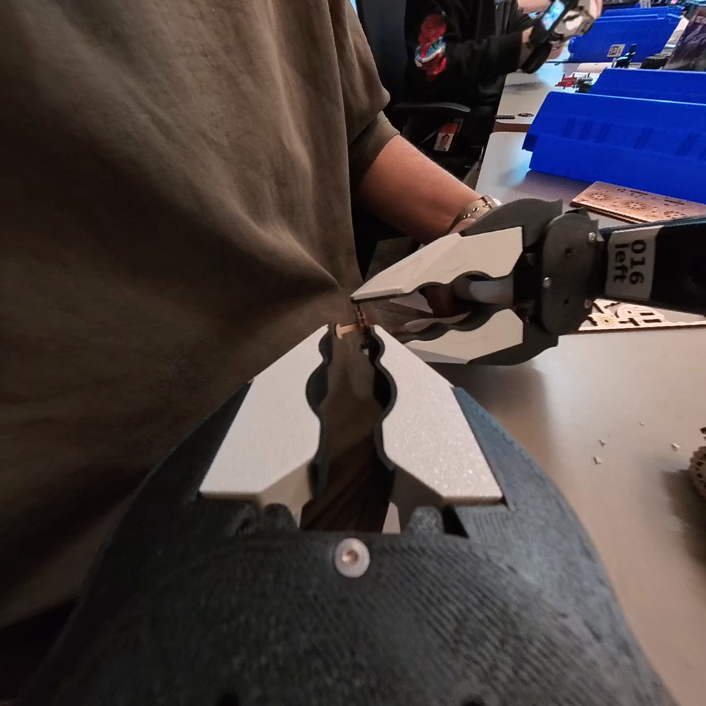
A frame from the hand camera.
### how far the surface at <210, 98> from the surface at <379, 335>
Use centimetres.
About 14.2 centimetres.

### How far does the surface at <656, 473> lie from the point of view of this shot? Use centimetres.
Approximately 18.6 centimetres.

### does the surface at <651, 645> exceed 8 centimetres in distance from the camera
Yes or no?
Yes.

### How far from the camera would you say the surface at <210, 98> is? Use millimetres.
Estimated at 143 millimetres.

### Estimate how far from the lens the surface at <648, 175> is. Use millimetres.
The camera is 406 millimetres from the surface at <648, 175>.

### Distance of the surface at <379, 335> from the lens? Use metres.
It's about 0.122 metres away.

